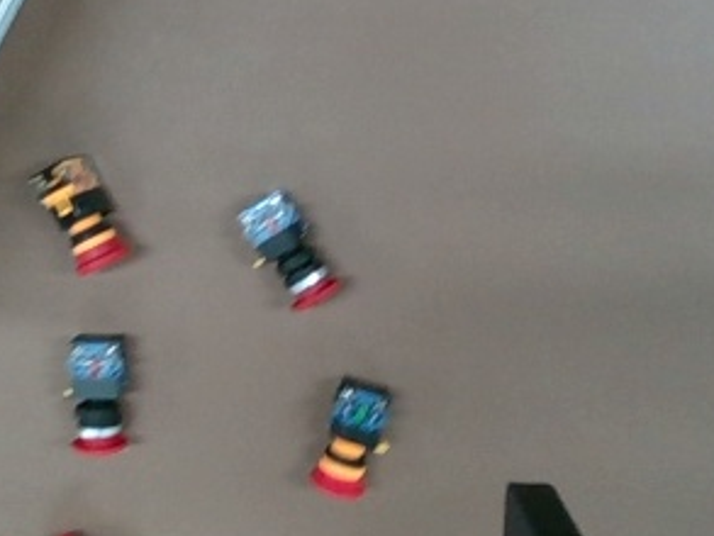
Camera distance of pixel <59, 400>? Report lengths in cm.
65.7 cm or so.
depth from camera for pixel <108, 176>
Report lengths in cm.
Depth: 63.0 cm.
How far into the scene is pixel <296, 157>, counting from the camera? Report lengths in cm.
Approximately 63.5 cm.
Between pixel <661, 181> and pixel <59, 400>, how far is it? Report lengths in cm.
They're about 44.0 cm apart.
